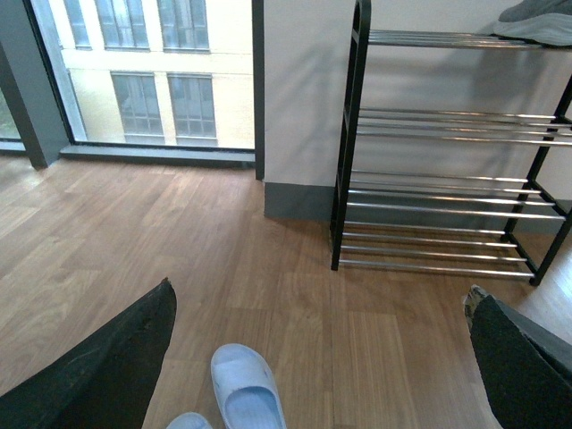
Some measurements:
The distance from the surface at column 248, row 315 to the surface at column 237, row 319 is 1.0 inches.
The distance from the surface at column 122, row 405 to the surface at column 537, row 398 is 3.4 inches.
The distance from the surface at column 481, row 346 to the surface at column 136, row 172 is 55.7 inches.
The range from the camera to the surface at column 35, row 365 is 25.8 inches.
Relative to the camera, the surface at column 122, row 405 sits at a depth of 2.9 inches.
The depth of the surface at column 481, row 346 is 3.5 inches.
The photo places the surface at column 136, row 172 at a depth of 53.1 inches.
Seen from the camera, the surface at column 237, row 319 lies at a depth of 29.7 inches.
